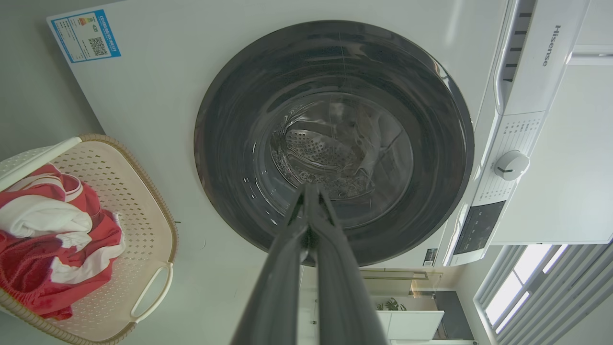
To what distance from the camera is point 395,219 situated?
48.0 centimetres

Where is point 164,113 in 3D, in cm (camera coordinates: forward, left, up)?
(41.2, 25.5, 12.4)

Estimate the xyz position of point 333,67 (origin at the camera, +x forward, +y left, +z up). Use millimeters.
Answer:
(363, -42, 180)

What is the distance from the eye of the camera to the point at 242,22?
33.9 centimetres

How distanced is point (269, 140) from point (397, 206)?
0.286 meters

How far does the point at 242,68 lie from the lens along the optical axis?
355 millimetres

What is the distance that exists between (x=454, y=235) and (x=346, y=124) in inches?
16.02

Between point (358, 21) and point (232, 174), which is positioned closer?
point (358, 21)

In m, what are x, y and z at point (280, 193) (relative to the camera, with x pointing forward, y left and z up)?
(0.530, 0.059, -0.025)

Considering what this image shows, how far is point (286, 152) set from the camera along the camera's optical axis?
1.577ft

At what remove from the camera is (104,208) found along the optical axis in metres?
0.447

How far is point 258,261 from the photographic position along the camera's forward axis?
598 mm

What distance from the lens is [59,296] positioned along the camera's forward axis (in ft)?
1.121

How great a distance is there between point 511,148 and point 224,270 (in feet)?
2.378

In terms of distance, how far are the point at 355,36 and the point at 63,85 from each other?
0.531 meters

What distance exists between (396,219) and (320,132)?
0.237 meters

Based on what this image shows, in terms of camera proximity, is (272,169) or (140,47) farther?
(272,169)

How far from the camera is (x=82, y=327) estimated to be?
37.9 cm

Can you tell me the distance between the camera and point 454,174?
399 millimetres

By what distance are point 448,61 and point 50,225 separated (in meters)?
0.653
